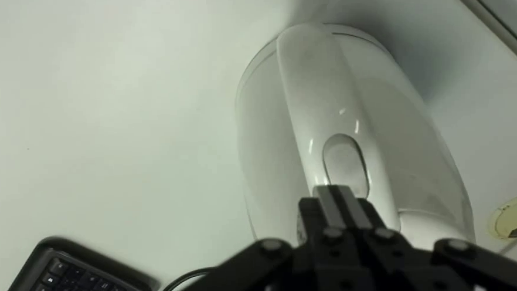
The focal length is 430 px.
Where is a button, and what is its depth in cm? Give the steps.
Position in the image: (346, 160)
Edge pixels: (325, 171), (365, 163)
Apparent span = √((365 - 325)² + (171 - 163)²) = 41 px
True span ≈ 1.7 cm
Distance from the camera = focal length × true span / apparent span = 430 × 1.7 / 41 = 17.8 cm
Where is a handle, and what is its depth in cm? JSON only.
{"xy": [319, 89], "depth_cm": 20.2}
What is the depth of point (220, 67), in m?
0.39
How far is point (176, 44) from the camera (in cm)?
38.1
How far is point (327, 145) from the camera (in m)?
0.19
